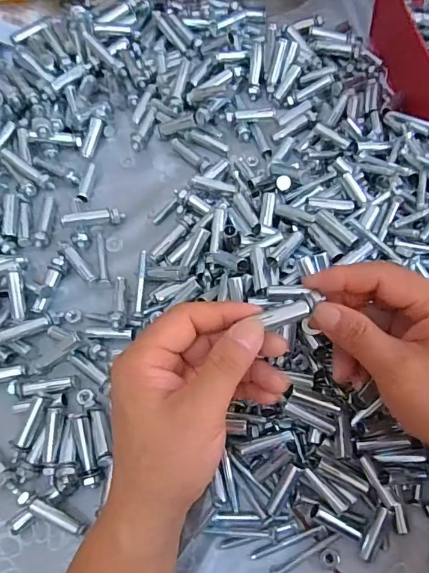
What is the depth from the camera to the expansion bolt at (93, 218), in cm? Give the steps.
Edge pixels: (60, 219), (125, 216)
Real size across the line of sight ≈ 5.9 cm
Size in the image = sqrt((125 - 60)^2 + (219 - 216)^2) = 65 px
Focal length ≈ 450 px
Depth = focal length * real size / size in the image = 450 * 5.9 / 65 = 40.8 cm
